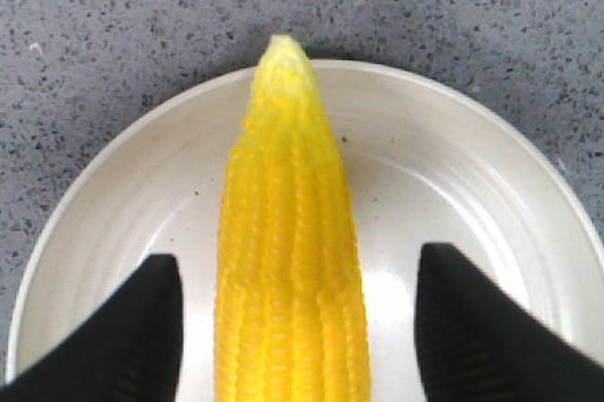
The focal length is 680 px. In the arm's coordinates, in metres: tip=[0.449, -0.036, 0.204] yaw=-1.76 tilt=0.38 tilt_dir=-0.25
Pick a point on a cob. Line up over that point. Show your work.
Cob: pixel (291, 364)
Where the gripper would land: (286, 234)
Gap right in the picture ≈ 0.001 m
Gap up in the picture ≈ -0.032 m
Picture right, in the arm's axes = (cos(yaw), sin(yaw)) = (cos(-1.76), sin(-1.76)) = (-0.188, -0.982)
Picture up, in the arm's axes = (-sin(yaw), cos(yaw)) = (0.982, -0.188)
Move = gap right · picture right + gap up · picture up = 0.001 · (-0.188, -0.982) + (-0.032) · (0.982, -0.188) = (-0.032, 0.005) m
New position = tip + move = (0.449, -0.036) + (-0.032, 0.005) = (0.417, -0.031) m
Distance to move = √((-0.032)² + 0.005²) = 0.032 m
Already lined up (within 0.02 m)? 0.032 ≥ 0.02, so no
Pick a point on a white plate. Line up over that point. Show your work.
White plate: pixel (440, 171)
Where the gripper would land: (286, 234)
Gap right in the picture ≈ 0.055 m
Gap up in the picture ≈ 0.016 m
Picture right, in the arm's axes = (cos(yaw), sin(yaw)) = (cos(-1.76), sin(-1.76)) = (-0.188, -0.982)
Picture up, in the arm's axes = (-sin(yaw), cos(yaw)) = (0.982, -0.188)
Move = gap right · picture right + gap up · picture up = 0.055 · (-0.188, -0.982) + 0.016 · (0.982, -0.188) = (0.005, -0.057) m
New position = tip + move = (0.449, -0.036) + (0.005, -0.057) = (0.454, -0.093) m
Distance to move = √(0.005² + (-0.057)²) = 0.057 m
Already lined up (within 0.02 m)? 0.057 ≥ 0.02, so no
